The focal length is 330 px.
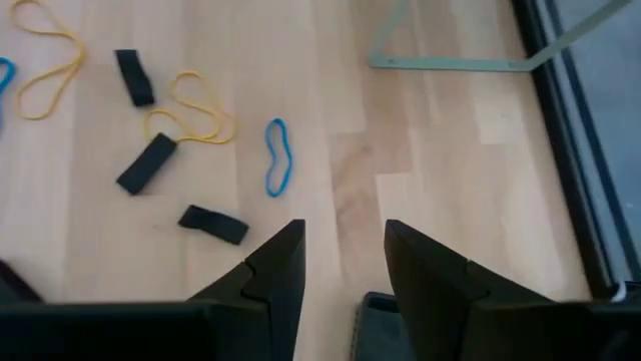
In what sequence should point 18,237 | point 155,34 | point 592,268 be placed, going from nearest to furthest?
1. point 18,237
2. point 155,34
3. point 592,268

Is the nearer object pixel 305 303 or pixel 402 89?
pixel 305 303

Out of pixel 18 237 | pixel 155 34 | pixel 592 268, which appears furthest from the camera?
pixel 592 268

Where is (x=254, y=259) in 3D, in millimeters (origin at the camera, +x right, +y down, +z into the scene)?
(-15, 18, 74)

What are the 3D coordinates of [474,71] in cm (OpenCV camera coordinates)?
(19.4, -13.5, 40.5)

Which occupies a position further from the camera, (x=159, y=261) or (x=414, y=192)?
(x=414, y=192)

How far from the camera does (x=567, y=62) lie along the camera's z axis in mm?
426

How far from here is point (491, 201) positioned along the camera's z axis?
36.7 cm

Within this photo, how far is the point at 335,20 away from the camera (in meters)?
0.378

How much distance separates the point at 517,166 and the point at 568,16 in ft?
0.751

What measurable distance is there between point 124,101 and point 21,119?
8.3 centimetres

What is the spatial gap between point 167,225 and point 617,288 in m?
0.471

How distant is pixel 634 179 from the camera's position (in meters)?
0.411

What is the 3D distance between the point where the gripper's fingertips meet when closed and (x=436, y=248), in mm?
33

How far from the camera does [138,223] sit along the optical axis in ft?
0.934

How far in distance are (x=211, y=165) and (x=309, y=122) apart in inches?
4.27

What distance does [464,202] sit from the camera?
14.15 inches

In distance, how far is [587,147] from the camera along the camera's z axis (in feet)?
1.296

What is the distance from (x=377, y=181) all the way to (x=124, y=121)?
0.252 m

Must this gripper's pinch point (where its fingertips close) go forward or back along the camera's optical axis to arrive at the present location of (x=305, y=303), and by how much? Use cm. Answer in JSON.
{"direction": "forward", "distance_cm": 19.0}

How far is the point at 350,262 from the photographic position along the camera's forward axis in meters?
0.317

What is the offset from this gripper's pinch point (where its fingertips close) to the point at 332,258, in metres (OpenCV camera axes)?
(0.002, 0.058, 0.205)

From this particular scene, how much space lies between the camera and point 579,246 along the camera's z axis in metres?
0.376

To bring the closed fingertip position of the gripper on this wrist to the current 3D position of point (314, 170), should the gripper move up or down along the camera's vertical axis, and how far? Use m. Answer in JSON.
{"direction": "up", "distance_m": 0.027}

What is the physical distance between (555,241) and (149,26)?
0.503m

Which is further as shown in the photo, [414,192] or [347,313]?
[414,192]

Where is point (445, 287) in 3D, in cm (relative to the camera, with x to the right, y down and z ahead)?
(2.6, 2.2, 6.7)
